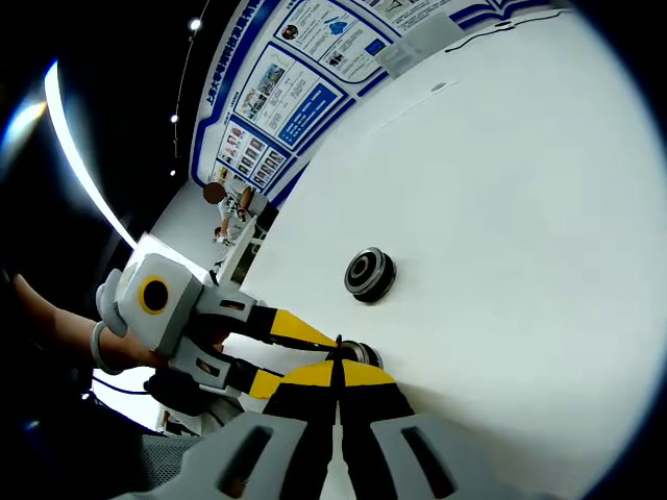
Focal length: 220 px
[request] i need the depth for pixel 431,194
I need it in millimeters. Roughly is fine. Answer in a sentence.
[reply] Relative to the camera, pixel 431,194 sits at a depth of 184mm.
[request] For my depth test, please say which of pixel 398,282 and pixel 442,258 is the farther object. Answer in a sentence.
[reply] In terms of distance to the camera, between pixel 398,282 and pixel 442,258 the larger belongs to pixel 398,282.
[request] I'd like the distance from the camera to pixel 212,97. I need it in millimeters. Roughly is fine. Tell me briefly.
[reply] Pixel 212,97 is at a depth of 2037mm.
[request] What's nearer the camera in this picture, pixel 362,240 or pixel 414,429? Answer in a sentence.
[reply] Between pixel 414,429 and pixel 362,240, the nearer to the camera turns out to be pixel 414,429.
